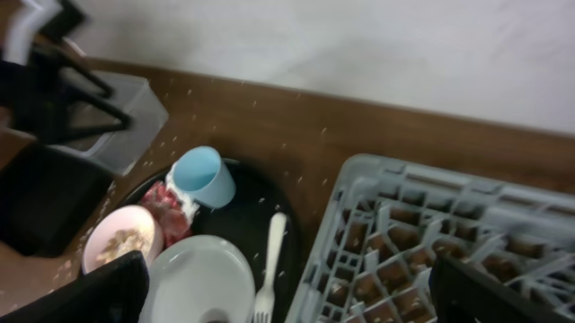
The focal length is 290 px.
1. To head to the plate at <202, 290>, should the blue cup at <212, 182> move down or up in the image?
down
2. is the plate at <202, 290> on the right or left of the robot hand in this shot?
left
3. Is the white fork at <264, 297> within 18 in of the gripper's fingertips by straight-line distance? Yes or no?
yes
4. Is the blue cup at <212, 182> currently to the left of your hand? Yes or no?
yes
5. Does the gripper overshoot the blue cup at <212, 182> with its fingertips when it advances 5.3 in in its pointing direction? Yes or no?
no
6. Would the fingertips end up short of the plate at <202, 290> if the gripper moved forward exactly 20 in? Yes or no?
no
